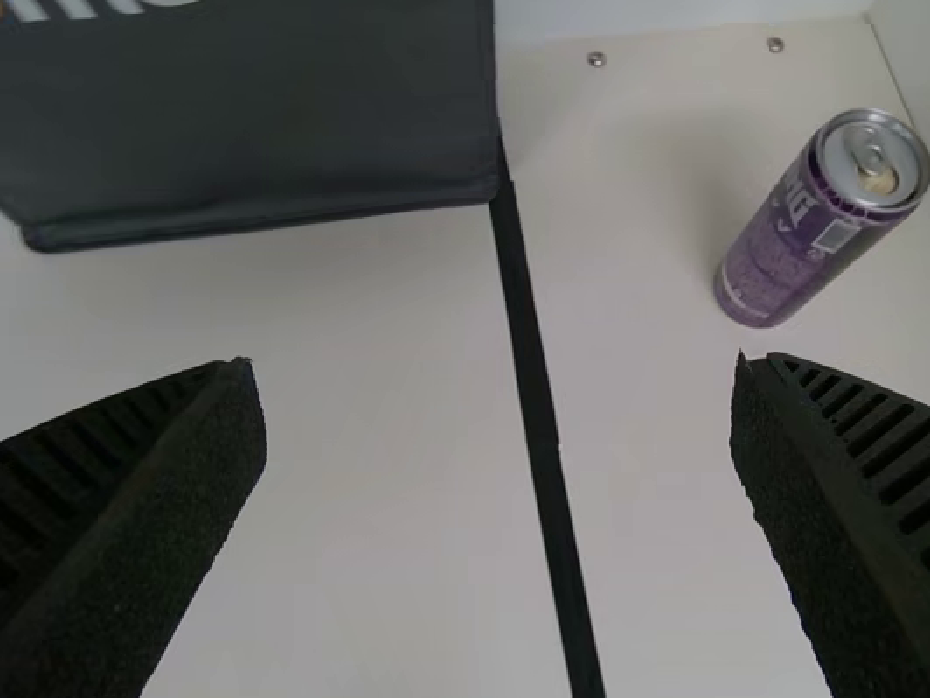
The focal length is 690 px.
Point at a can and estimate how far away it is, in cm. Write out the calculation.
Location: (857, 179)
Edges: (779, 181), (856, 258)
Size in pixels = sqrt((856 - 779)**2 + (258 - 181)**2) = 109 px
Real size ~ 5.3 cm
Depth = focal length * real size / size in pixels = 690 * 5.3 / 109 = 33.6 cm
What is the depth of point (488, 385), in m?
0.417
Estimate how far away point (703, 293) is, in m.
0.448
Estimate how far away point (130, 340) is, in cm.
41.1
